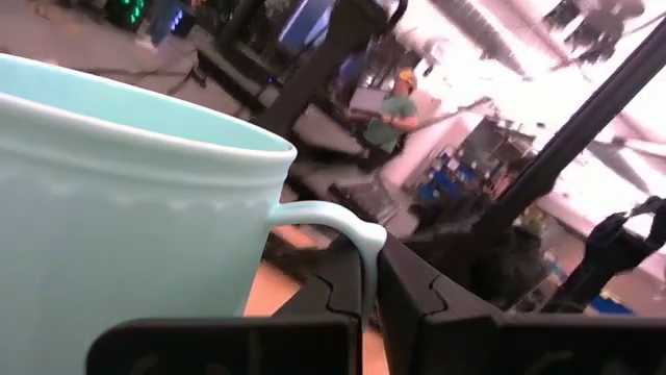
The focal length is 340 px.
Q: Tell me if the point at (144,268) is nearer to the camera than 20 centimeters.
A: Yes
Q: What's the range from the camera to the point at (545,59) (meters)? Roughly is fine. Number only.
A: 3.62
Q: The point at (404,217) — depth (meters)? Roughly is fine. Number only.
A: 1.12
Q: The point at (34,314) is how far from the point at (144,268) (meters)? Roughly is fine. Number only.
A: 0.02
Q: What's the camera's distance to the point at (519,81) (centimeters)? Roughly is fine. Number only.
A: 373
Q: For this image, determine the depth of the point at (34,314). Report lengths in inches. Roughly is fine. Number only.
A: 3
